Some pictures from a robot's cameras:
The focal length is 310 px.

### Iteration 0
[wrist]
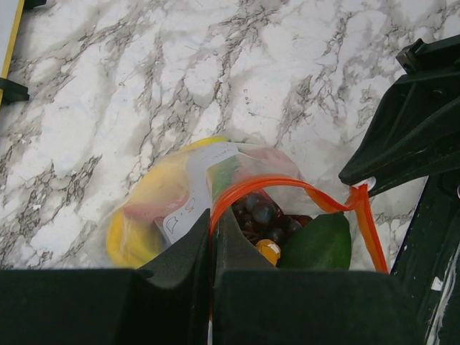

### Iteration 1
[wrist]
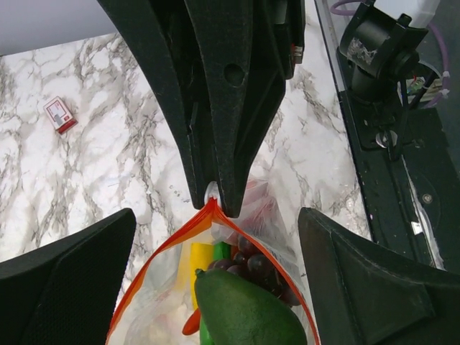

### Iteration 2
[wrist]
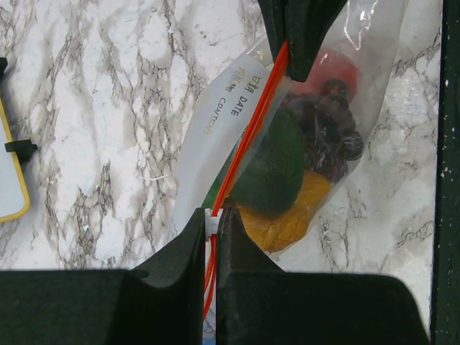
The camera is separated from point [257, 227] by 19 cm.
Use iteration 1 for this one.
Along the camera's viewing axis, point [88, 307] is 10 cm out.
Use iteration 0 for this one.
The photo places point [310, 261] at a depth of 23 cm.
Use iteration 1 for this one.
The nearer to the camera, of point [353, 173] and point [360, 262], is point [360, 262].
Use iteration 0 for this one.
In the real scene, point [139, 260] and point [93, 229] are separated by 11 cm, point to point.
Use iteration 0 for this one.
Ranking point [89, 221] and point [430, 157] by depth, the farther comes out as point [89, 221].
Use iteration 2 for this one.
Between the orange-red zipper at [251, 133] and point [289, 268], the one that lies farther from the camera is point [289, 268].
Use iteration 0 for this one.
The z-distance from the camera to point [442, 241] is 39 cm.
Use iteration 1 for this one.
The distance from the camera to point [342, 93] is 49 cm.
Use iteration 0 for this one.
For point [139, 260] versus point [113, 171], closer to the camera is point [139, 260].
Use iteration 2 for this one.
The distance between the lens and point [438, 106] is 31 cm.
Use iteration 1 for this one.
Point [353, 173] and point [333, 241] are 36 cm apart.
